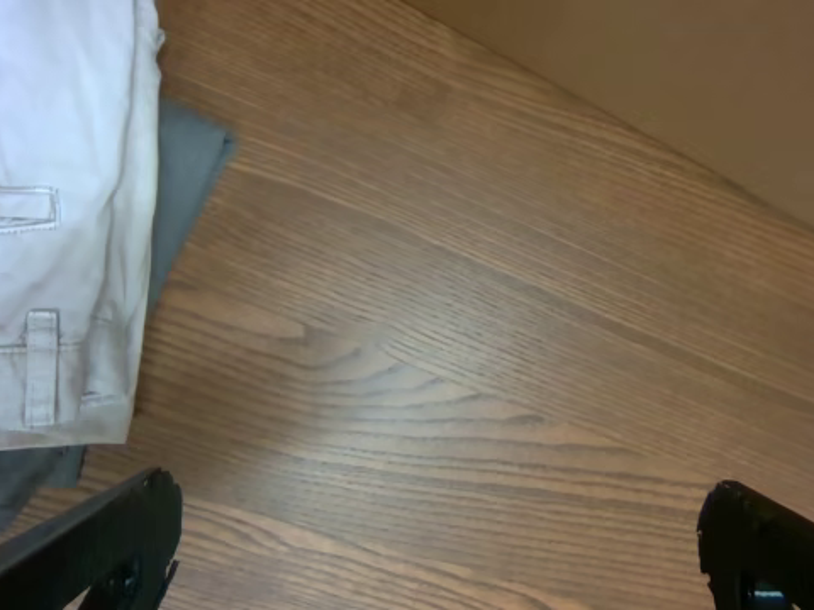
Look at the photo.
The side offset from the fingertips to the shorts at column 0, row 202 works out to 213 mm left.
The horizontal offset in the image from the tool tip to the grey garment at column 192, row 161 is 152 mm left.
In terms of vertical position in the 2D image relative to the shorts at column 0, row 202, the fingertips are further down.
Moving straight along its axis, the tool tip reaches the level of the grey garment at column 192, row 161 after 265 mm.
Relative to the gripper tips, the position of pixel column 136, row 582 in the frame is lower.
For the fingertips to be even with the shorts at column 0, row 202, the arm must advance 186 mm.
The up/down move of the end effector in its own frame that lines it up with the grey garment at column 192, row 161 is 5 mm up.
